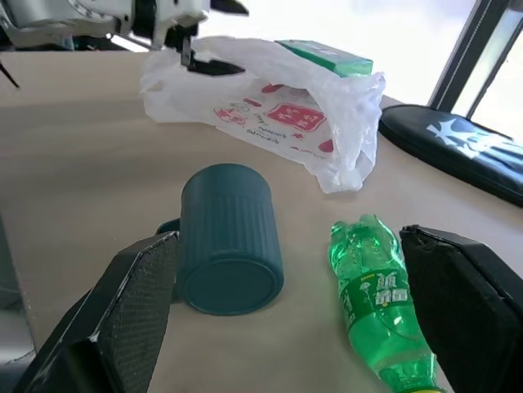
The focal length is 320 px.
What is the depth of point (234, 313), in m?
0.236
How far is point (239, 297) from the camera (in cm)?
23.2
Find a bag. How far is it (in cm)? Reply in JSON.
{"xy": [289, 106], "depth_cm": 56.6}
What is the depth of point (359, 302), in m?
0.224
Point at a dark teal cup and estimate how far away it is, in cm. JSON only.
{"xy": [230, 274], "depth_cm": 21.8}
